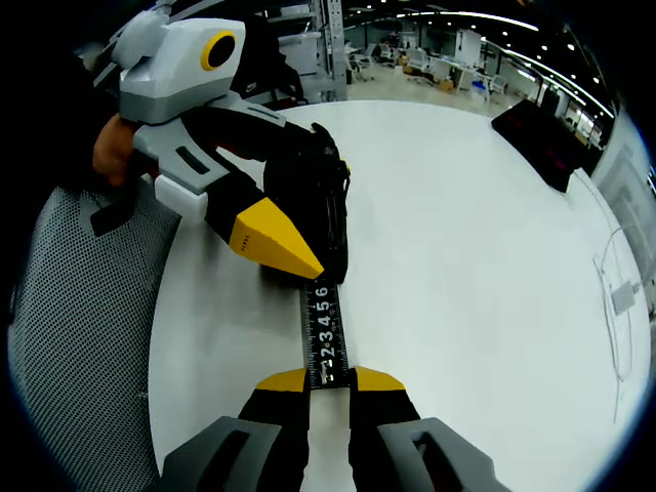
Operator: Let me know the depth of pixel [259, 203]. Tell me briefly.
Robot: The depth of pixel [259, 203] is 103 millimeters.
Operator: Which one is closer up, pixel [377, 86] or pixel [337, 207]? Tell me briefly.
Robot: Of pixel [377, 86] and pixel [337, 207], the shallower in depth is pixel [337, 207].
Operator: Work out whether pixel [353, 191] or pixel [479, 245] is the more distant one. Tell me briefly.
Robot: From the camera's viewpoint, the farther of pixel [353, 191] and pixel [479, 245] is pixel [353, 191].
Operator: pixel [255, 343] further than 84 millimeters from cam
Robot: Yes
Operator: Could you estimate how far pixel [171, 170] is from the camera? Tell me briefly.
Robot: The z-distance from the camera to pixel [171, 170] is 78 millimeters.
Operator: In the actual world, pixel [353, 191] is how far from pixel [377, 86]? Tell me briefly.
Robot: The real-world distance between pixel [353, 191] and pixel [377, 86] is approximately 3278 millimeters.
